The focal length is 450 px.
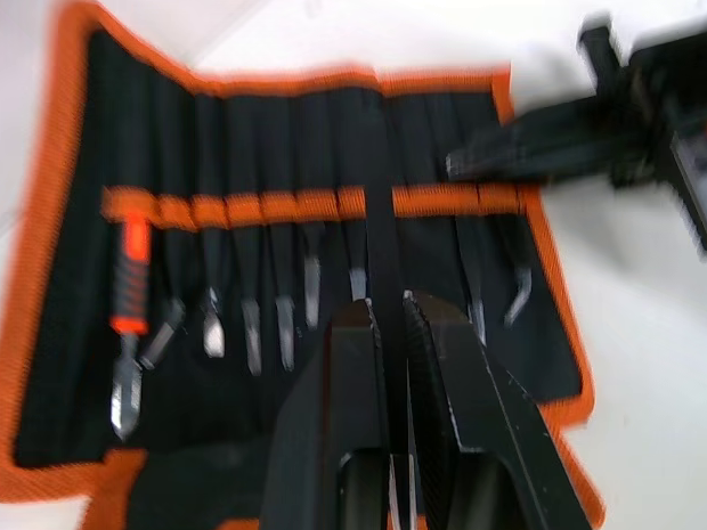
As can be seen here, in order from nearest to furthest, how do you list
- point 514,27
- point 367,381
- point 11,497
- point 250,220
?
point 367,381 < point 11,497 < point 250,220 < point 514,27

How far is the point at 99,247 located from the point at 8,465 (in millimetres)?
75

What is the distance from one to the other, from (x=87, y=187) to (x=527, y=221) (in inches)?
7.07

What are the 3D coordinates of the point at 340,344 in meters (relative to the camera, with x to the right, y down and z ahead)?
(-0.002, 0.013, 0.072)

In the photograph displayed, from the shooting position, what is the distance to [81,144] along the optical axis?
0.177 m

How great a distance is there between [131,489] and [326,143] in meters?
0.148

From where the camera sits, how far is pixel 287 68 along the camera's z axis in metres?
0.209

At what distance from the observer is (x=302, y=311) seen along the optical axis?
170 millimetres

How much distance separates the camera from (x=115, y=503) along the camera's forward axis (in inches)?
5.40

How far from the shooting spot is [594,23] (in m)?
0.189

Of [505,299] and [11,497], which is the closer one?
[11,497]

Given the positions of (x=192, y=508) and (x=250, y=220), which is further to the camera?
(x=250, y=220)

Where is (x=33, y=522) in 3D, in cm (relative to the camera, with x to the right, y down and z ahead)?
(-9.6, 7.7, 13.2)

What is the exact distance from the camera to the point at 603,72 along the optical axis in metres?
0.182

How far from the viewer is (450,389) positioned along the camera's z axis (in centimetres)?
6.4

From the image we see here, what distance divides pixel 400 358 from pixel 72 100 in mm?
178

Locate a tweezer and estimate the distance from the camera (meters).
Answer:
(380, 267), 0.104 meters

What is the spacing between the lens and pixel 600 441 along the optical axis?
0.162 m
